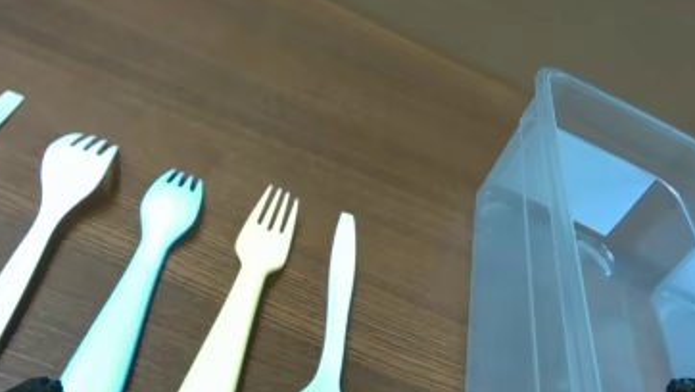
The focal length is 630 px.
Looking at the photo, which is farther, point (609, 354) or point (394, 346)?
point (609, 354)

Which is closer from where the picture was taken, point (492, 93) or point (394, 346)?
point (394, 346)

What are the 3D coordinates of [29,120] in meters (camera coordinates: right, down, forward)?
(-0.159, -0.038, 0.316)

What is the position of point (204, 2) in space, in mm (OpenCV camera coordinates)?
(-109, -148, 480)

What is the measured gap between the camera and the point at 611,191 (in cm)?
41.6

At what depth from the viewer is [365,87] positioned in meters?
0.484

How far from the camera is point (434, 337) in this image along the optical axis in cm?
31.6

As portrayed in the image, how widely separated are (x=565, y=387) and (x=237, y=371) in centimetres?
12.7

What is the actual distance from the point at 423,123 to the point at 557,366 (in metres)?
0.287

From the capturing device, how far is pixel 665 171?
39.9 cm

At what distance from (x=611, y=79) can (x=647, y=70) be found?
1.29 inches

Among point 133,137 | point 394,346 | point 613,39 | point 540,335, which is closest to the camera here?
point 540,335

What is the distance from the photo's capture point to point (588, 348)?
19.8 cm

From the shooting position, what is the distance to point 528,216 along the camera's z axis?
30.7cm

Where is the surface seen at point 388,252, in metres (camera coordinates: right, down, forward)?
(0.023, 0.032, 0.349)

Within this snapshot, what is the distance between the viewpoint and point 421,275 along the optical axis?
347mm

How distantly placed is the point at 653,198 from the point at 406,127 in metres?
0.177

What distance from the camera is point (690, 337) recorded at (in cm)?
37.9

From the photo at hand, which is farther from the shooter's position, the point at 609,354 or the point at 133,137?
the point at 609,354

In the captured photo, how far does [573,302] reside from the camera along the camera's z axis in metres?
0.217

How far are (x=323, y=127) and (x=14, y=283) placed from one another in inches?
8.68

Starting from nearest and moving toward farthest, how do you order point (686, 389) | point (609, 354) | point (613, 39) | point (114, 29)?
1. point (686, 389)
2. point (609, 354)
3. point (114, 29)
4. point (613, 39)
